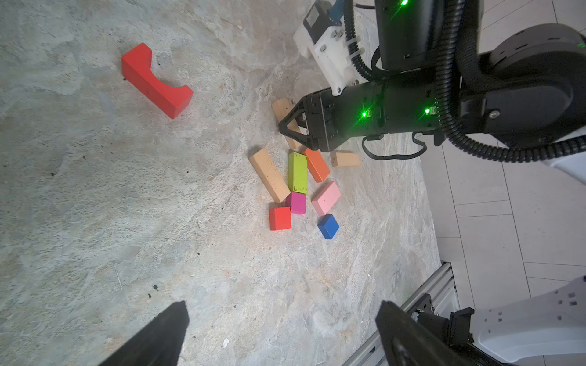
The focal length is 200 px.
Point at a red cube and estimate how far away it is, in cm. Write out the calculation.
Location: (279, 215)
Opposite edges: (279, 207), (281, 229)
Size in pixels = √((281 - 279)² + (229 - 207)²) = 22 px
True size ≈ 3.0 cm
Depth = focal length · true size / size in pixels = 200 · 3.0 / 22 = 27.3 cm
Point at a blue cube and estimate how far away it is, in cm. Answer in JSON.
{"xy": [328, 226], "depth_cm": 35.2}
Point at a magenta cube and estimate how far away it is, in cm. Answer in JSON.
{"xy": [296, 199], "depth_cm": 31.8}
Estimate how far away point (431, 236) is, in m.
0.639
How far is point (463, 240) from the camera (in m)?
0.656
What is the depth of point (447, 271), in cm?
66.3
